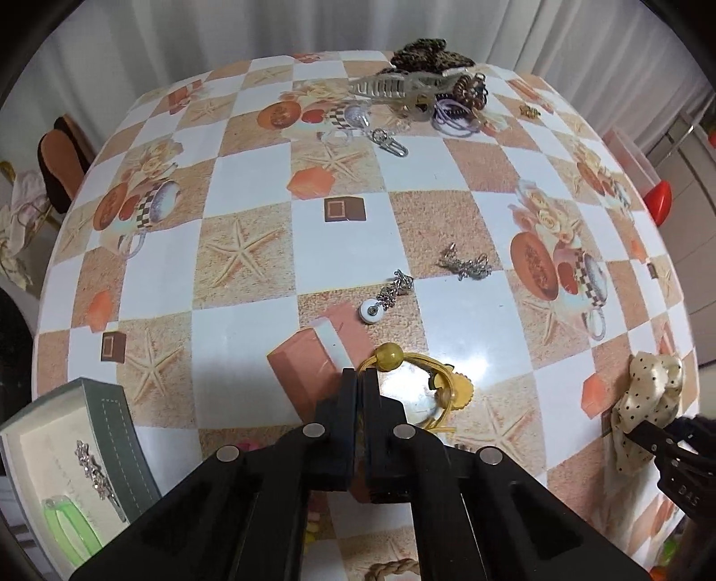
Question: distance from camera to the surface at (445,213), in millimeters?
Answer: The camera is 172 mm from the surface at (445,213).

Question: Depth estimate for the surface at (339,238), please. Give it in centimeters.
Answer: The camera is 15.9 cm from the surface at (339,238).

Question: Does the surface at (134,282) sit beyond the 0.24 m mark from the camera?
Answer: no

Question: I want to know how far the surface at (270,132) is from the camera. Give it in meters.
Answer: About 0.191 m from the camera.

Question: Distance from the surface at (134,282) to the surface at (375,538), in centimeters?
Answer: Estimated: 21.2 cm.

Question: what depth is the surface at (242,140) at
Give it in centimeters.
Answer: Roughly 18.8 cm from the viewpoint.

